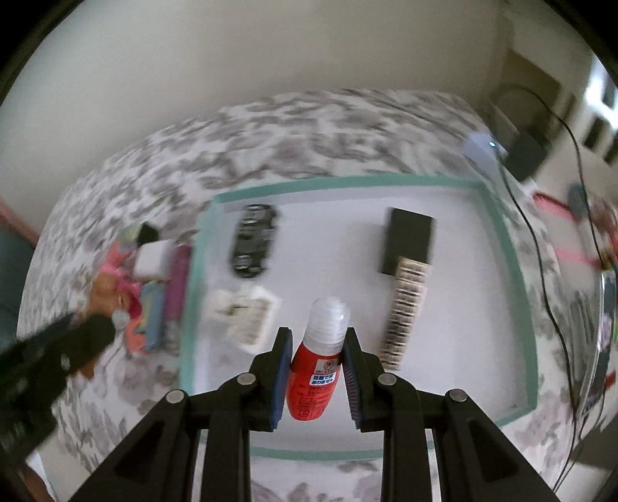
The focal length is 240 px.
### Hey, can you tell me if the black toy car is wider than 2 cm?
Yes

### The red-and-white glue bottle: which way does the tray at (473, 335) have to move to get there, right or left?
Left

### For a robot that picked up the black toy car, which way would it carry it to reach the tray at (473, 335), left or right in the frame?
Right

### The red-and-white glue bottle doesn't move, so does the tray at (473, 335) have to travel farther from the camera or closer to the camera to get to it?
Closer

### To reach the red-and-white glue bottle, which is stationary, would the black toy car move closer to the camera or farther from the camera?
Closer

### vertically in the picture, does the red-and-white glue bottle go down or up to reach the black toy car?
Up

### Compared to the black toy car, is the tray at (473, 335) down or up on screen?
Down

